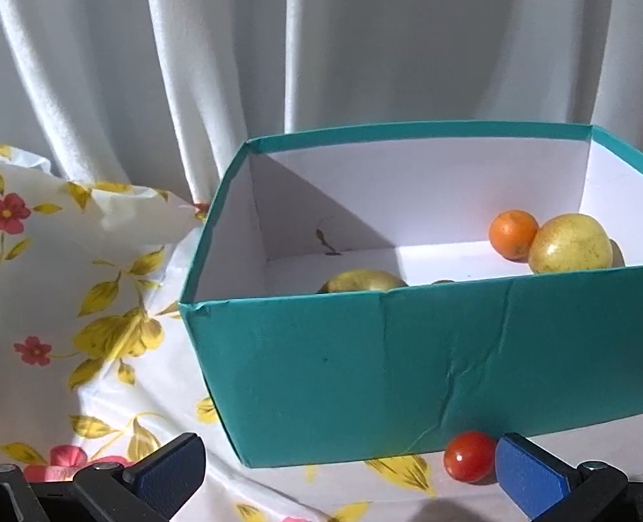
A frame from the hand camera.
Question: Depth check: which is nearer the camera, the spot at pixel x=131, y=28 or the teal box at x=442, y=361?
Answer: The nearer one is the teal box at x=442, y=361.

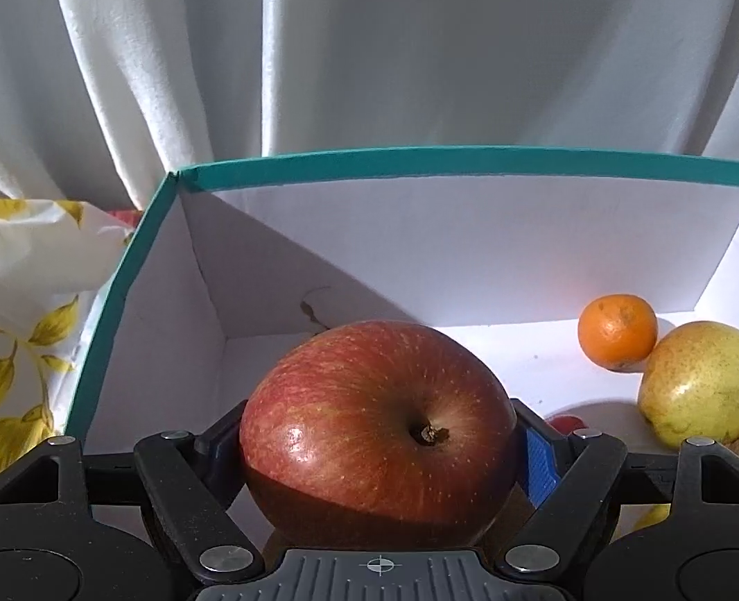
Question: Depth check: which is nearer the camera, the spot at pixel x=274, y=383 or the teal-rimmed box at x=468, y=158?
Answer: The nearer one is the spot at pixel x=274, y=383.

